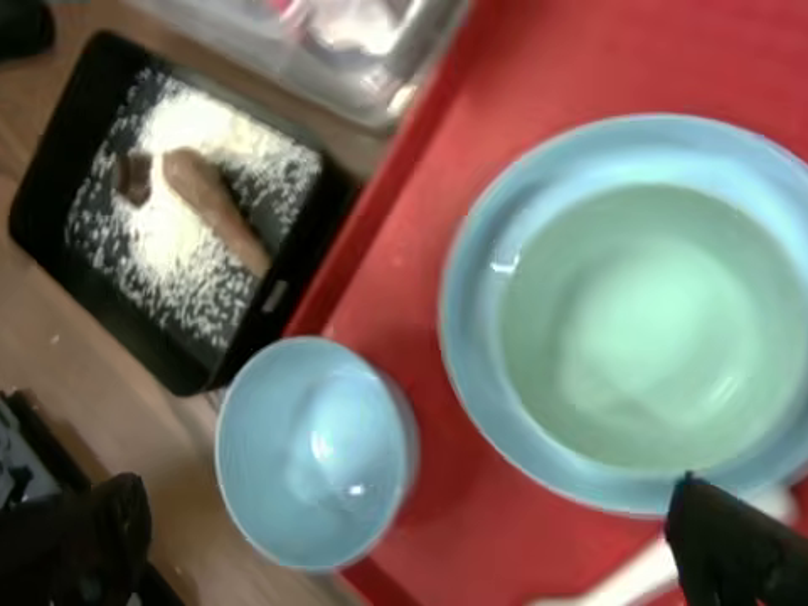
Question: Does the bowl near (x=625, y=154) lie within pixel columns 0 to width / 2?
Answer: No

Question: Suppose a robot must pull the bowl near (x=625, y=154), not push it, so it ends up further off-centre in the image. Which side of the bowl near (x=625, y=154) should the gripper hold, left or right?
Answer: Right

